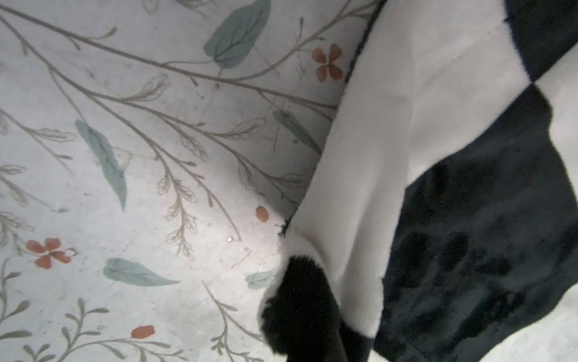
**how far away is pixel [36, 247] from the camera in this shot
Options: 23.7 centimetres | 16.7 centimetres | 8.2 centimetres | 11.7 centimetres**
11.7 centimetres

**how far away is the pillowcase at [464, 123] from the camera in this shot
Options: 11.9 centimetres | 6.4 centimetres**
11.9 centimetres

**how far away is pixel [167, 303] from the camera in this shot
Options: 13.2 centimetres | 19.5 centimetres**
13.2 centimetres

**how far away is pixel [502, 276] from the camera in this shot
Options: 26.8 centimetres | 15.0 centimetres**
15.0 centimetres

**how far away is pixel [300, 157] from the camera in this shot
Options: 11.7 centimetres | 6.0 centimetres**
11.7 centimetres

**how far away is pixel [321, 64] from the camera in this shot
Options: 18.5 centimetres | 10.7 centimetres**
10.7 centimetres

